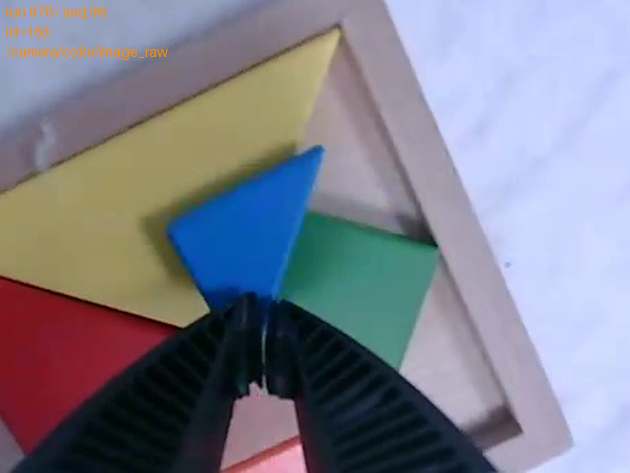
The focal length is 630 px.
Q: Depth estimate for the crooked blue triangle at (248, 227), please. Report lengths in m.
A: About 0.124 m.
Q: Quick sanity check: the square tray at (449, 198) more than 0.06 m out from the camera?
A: Yes.
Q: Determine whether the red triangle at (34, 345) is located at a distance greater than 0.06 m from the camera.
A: Yes.
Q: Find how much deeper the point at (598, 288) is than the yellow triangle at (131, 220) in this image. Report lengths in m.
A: Roughly 0.025 m farther from the camera.
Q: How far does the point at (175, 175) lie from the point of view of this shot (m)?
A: The point at (175, 175) sits about 0.126 m away.
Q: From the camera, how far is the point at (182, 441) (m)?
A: 0.089 m from the camera.
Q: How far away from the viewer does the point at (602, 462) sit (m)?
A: Its depth is about 0.162 m.
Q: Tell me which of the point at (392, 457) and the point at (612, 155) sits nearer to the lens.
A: The point at (392, 457) is closer to the camera.
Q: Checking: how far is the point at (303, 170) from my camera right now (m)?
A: I'd say 0.124 m.
